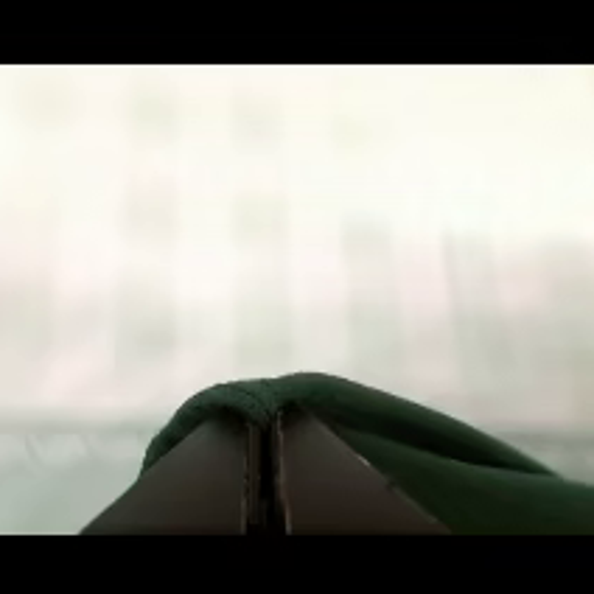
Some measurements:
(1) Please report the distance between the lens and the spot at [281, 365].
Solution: 43.3 cm
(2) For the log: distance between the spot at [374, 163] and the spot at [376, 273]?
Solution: 9.0 cm
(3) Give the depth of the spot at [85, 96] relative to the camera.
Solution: 48.8 cm
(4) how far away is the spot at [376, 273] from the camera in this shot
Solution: 47.2 cm
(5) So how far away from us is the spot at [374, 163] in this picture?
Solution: 50.6 cm
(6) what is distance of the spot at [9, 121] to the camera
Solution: 47.3 cm
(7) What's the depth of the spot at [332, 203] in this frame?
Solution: 48.7 cm
